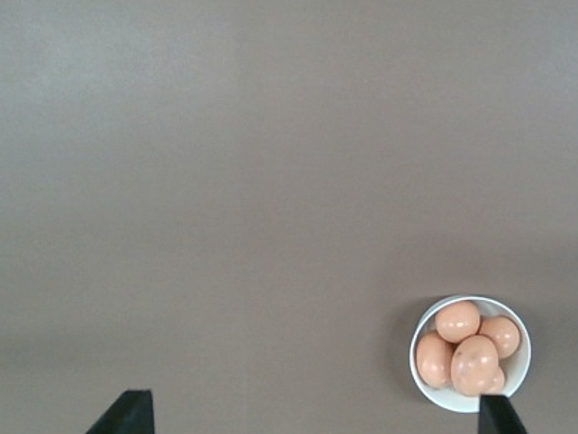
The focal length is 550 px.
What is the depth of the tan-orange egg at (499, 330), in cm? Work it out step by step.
Physical size ≈ 3.9 cm
Opposite edges: (489, 318), (515, 350)
Size in the image = sqrt((515 - 489)^2 + (350 - 318)^2) = 41 px
Distance = focal length * physical size / size in the image = 550 * 3.9 / 41 = 52.3 cm
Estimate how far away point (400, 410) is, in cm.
58.9
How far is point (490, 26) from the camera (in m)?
0.540
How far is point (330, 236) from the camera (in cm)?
56.3
